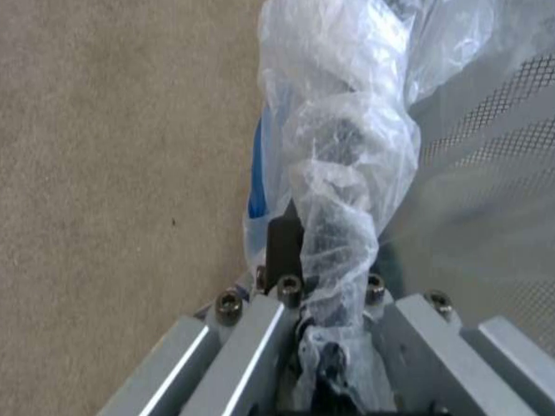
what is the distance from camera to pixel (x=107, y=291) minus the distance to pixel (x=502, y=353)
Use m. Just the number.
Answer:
0.30
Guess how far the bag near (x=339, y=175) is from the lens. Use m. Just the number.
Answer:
0.11
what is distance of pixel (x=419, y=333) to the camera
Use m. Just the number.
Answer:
0.08
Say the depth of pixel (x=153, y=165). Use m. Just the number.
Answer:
0.40
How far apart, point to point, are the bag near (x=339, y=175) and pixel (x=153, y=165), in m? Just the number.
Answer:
0.35
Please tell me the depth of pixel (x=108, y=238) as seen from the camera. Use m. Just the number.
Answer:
0.39
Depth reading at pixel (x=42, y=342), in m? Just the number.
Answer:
0.35
